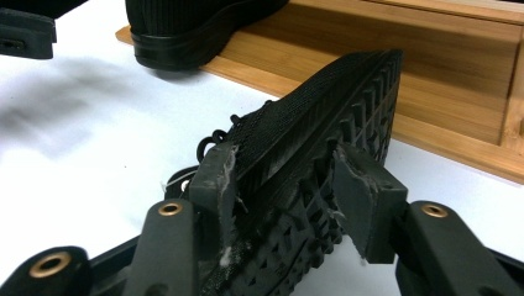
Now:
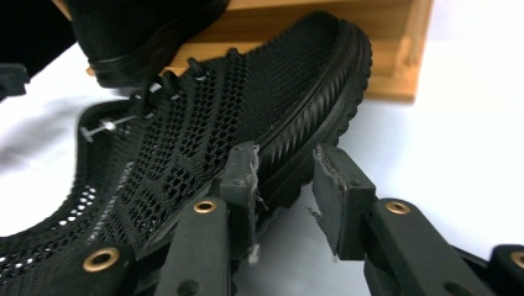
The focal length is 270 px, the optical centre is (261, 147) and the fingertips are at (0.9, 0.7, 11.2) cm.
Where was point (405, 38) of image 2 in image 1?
[518, 101]
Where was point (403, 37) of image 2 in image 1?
[514, 98]
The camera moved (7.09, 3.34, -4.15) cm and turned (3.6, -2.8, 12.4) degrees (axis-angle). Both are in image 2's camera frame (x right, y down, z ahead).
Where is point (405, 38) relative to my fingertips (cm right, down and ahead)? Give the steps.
Same point in image 1: (518, 101)
Lens distortion: small
Corrected for the turn = (518, 101) rotated by (-3.6, 2.8, -12.4) degrees = (525, 59)
Shift in x = 525 − 405 = 120 px
Pixels from centre = 525 − 261 = 264 px
Depth = (focal length × move right − pixels from centre × move ahead) ÷ shift = (270 × 7.09 − 264 × (-4.15)) ÷ 120 = (1914.3 − (-1095.6)) ÷ 120 = 3009.9 ÷ 120 = 25.1 cm
Right of the camera ≈ 13.6 cm
Down from the camera ≈ -10.3 cm
Offset = (right, down, depth) − fingertips = (13.6, -10.3, 25.1) − (0.9, 0.7, 11.2) = (12.7, -11.0, 13.9) cm
Would closing now pinch that exact spot? no
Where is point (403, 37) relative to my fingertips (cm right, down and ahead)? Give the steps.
Same point in image 1: (514, 98)
Lens distortion: small
Corrected for the turn = (514, 98) rotated by (-3.6, 2.8, -12.4) degrees = (520, 57)
Shift in x = 520 − 403 = 117 px
Pixels from centre = 520 − 261 = 259 px
Depth = (focal length × move right − pixels from centre × move ahead) ÷ shift = (270 × 7.09 − 259 × (-4.15)) ÷ 117 = (1914.3 − (-1074.85)) ÷ 117 = 2989.15 ÷ 117 = 25.5 cm
Right of the camera ≈ 13.6 cm
Down from the camera ≈ -10.6 cm
Offset = (right, down, depth) − fingertips = (13.6, -10.6, 25.5) − (0.9, 0.7, 11.2) = (12.7, -11.3, 14.3) cm
Would closing now pinch that exact spot? no
